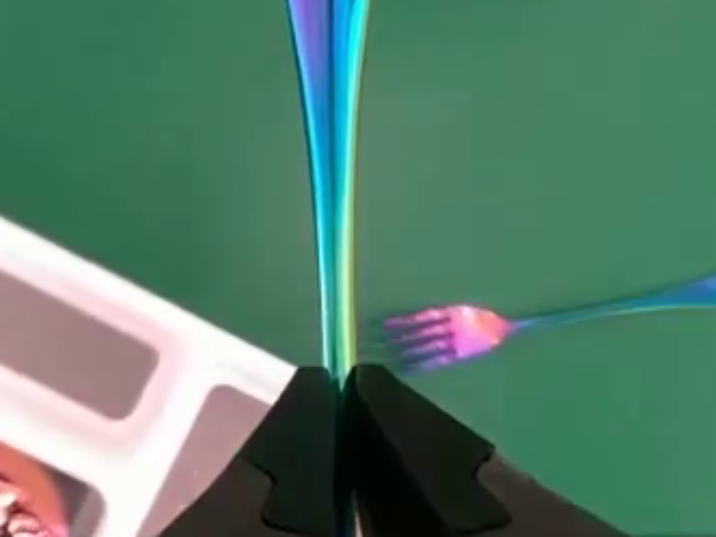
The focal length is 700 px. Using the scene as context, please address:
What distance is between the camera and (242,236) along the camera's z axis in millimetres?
279

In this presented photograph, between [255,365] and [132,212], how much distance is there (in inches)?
3.06

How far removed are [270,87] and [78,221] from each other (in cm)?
9.5

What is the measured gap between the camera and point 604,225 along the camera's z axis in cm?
32.8

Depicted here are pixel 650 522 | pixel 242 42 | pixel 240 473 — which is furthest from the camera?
pixel 650 522

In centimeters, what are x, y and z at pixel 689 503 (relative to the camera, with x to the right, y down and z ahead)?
(14.6, 10.5, 33.2)

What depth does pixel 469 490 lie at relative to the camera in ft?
0.226

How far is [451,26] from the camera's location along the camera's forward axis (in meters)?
0.313

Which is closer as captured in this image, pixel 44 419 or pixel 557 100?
pixel 44 419

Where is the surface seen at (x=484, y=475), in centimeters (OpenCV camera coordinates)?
(1.2, 2.1, 7.3)

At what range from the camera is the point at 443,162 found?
0.307m

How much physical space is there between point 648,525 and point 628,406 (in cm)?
5.3

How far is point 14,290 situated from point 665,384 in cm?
28.2

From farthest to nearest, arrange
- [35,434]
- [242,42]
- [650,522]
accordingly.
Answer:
[650,522] > [242,42] > [35,434]

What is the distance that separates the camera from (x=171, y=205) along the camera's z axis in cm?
27.1

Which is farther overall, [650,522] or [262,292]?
[650,522]

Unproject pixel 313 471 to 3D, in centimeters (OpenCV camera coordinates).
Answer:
(-0.5, 2.1, 7.1)

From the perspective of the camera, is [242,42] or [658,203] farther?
[658,203]

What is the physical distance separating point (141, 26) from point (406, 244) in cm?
14.0

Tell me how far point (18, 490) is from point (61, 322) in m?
0.065

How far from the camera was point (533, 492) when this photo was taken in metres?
0.070

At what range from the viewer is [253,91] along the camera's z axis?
0.284 m

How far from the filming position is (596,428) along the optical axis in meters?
0.320
